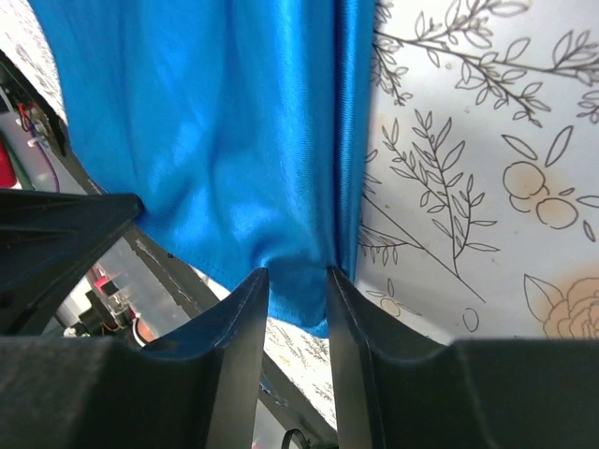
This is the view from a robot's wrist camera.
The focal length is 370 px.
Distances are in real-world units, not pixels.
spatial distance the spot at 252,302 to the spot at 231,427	3.6 centimetres.
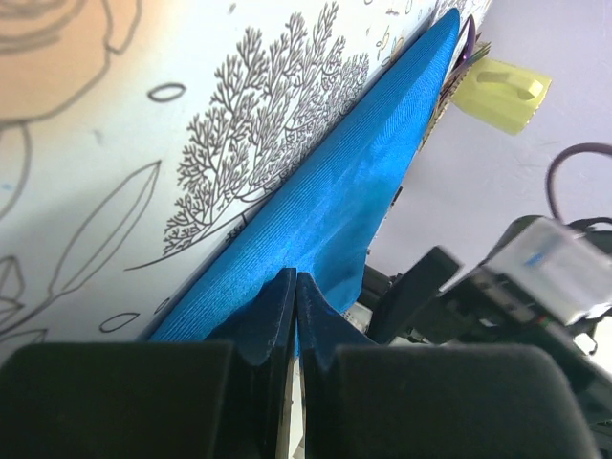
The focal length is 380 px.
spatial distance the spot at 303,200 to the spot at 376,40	5.4 centimetres.
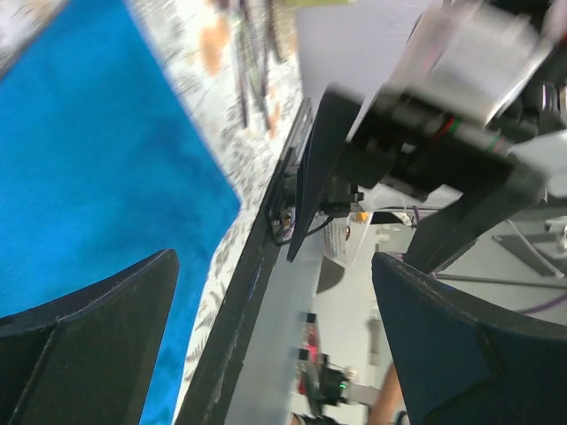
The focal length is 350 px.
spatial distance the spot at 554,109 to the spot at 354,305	231.7 centimetres.
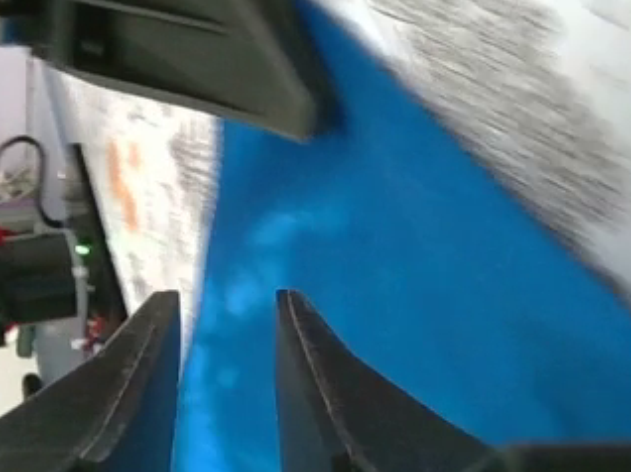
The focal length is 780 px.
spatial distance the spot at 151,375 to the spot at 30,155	77.0 centimetres.
